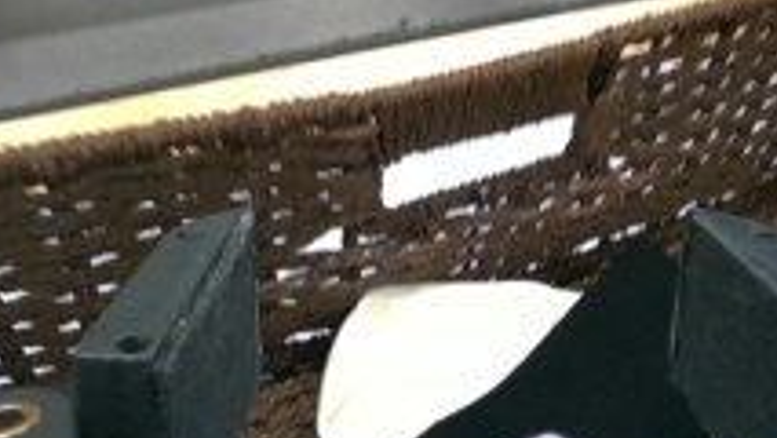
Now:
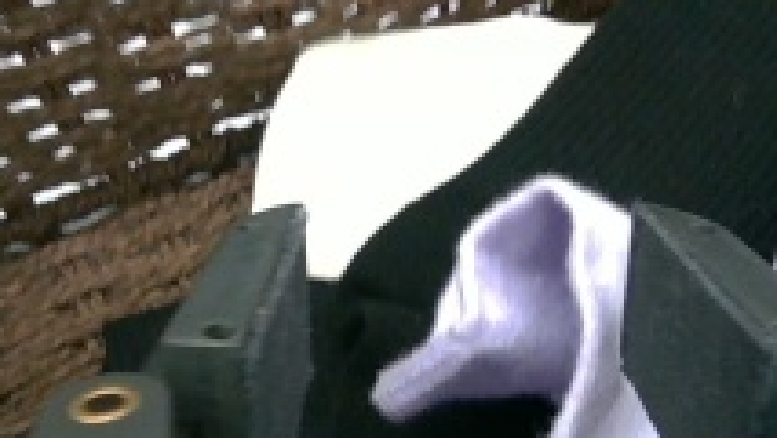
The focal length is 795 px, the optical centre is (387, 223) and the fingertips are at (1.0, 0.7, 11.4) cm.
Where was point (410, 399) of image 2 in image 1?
out of view
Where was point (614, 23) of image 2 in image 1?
[593, 298]
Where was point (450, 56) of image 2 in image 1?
[471, 305]
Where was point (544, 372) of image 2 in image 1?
out of view
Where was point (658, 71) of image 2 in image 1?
[624, 337]
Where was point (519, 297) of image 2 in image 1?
out of view
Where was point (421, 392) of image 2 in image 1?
out of view
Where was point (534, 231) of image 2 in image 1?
out of view
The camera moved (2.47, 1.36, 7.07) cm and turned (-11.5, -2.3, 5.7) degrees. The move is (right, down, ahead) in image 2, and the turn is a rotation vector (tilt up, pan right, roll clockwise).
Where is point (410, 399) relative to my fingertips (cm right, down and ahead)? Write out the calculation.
Same point in image 1: out of view, so can't triangulate
Estimated depth ~ 12.2 cm
Right of the camera = (x - centre x) * depth / focal length = (410 - 387) * 12.2 / 795 = 0.4 cm
Down from the camera = (y - centre y) * depth / focal length = (399 - 223) * 12.2 / 795 = 2.7 cm
Offset = (right, down, depth) - fingertips = (0.4, 2.7, 12.2) - (1.0, 0.7, 11.4) = (-0.6, 2.0, 0.8) cm
Is that point where the fingertips would close? no
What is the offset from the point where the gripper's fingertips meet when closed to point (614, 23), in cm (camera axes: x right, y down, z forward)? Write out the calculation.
Same point in image 1: (593, 298)
Lens distortion: small
Corrected for the turn = (593, 298) rotated by (11.5, 2.3, -5.7) degrees = (627, 115)
Parallax in y = 115 - 23 = 92 px
Pixels from centre = 115 - 223 = -108 px
Depth = (focal length * move down - pixels from centre * move ahead) / parallax = (795 * 1.36 - (-108) * 7.07) / 92 = (1081.2 - (-763.56)) / 92 = 1844.76 / 92 = 20.1 cm
Right of the camera = (x - centre x) * depth / focal length = (614 - 387) * 20.1 / 795 = 5.7 cm
Down from the camera = (y - centre y) * depth / focal length = (23 - 223) * 20.1 / 795 = -5.1 cm
Offset = (right, down, depth) - fingertips = (5.7, -5.1, 20.1) - (1.0, 0.7, 11.4) = (4.7, -5.8, 8.7) cm
Is that point where the fingertips would close? no
